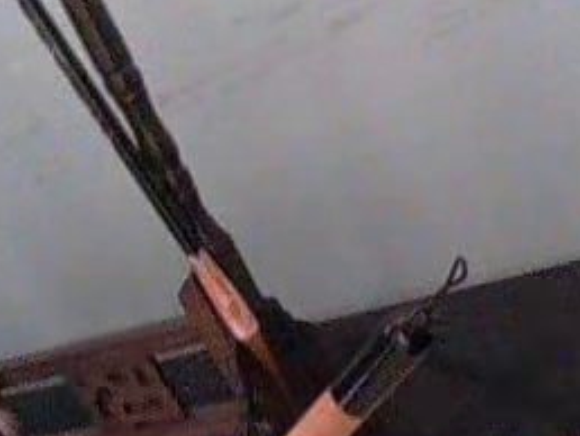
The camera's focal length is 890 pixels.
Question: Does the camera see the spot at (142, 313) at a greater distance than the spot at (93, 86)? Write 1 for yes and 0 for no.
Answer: 1

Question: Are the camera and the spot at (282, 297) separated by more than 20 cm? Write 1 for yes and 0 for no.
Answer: 1

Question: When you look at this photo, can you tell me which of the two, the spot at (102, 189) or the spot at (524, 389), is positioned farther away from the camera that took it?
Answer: The spot at (102, 189).

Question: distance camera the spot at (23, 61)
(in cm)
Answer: Around 52.0 cm.

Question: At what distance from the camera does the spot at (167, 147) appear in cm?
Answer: Around 32.3 cm.

